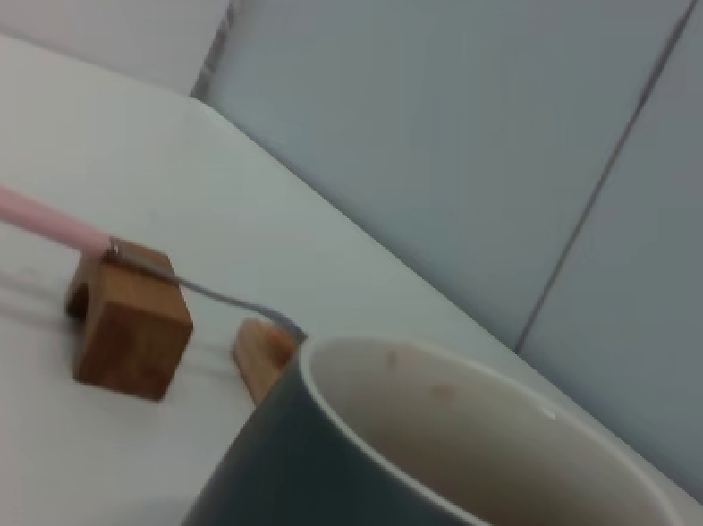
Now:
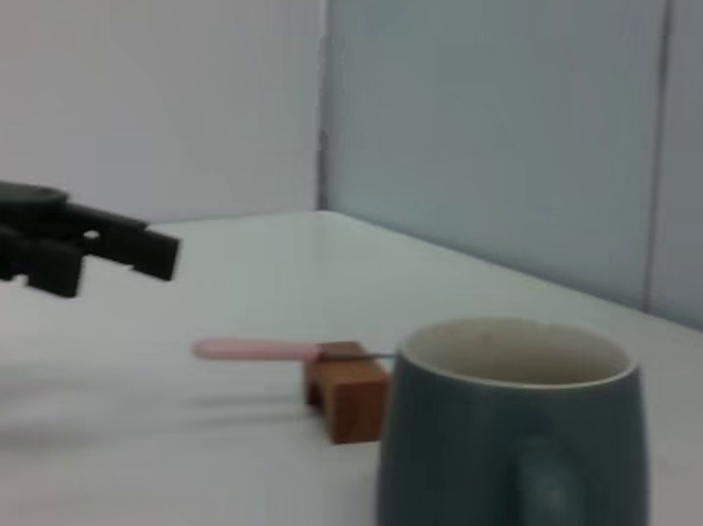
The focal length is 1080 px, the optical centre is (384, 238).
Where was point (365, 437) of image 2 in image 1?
[126, 387]
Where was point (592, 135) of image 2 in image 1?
[536, 128]
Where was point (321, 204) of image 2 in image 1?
[198, 92]
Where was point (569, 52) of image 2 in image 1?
[547, 24]
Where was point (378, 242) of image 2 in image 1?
[244, 156]
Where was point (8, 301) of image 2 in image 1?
out of view
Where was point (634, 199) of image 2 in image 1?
[554, 218]
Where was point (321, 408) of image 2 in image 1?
[80, 324]
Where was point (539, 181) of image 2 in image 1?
[453, 158]
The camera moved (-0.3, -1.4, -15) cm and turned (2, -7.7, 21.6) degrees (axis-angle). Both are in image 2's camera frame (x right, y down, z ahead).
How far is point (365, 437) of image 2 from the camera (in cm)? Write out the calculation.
In image 1: (126, 387)
Lens distortion: small
Corrected for the turn = (126, 387) rotated by (-2, 7.7, -21.6) degrees = (349, 479)
Shift in y = 479 - 437 = 42 px
Pixels from centre = 479 - 238 = 241 px
Depth = (focal length * move down - pixels from centre * move ahead) / shift = (1080 * (-1.4) - 241 * (-15)) / 42 = (-1512 - (-3615)) / 42 = 2103 / 42 = 50.1 cm
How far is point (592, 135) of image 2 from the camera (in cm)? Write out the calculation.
In image 1: (536, 128)
Lens distortion: small
Corrected for the turn = (536, 128) rotated by (-2, 7.7, -21.6) degrees = (637, 86)
Shift in y = 86 - 135 = -49 px
Pixels from centre = 86 - 238 = -152 px
Depth = (focal length * move down - pixels from centre * move ahead) / shift = (1080 * (-1.4) - (-152) * (-15)) / (-49) = (-1512 - 2280) / (-49) = -3792 / (-49) = 77.4 cm
